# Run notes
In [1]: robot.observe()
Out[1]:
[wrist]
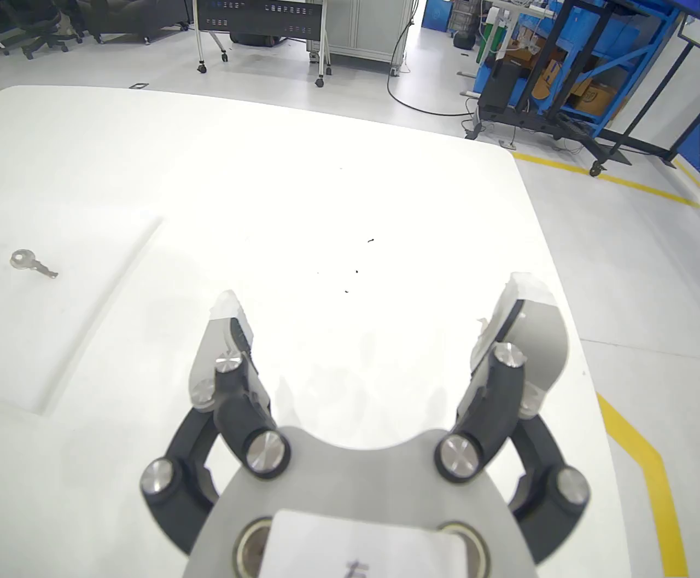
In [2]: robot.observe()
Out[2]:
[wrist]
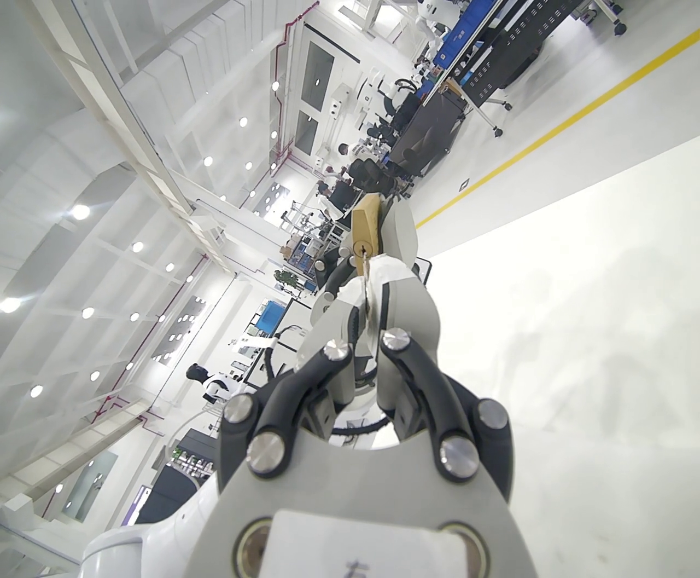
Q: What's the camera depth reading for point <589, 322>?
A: approximately 0.262m
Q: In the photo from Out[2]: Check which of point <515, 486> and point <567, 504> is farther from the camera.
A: point <515, 486>
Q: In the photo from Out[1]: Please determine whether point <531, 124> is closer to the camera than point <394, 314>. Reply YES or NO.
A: NO
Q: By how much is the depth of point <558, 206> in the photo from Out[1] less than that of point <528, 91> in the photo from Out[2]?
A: 0.808m
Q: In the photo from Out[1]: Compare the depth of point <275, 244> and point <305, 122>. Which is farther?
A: point <305, 122>
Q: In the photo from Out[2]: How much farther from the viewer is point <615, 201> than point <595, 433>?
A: approximately 0.092m
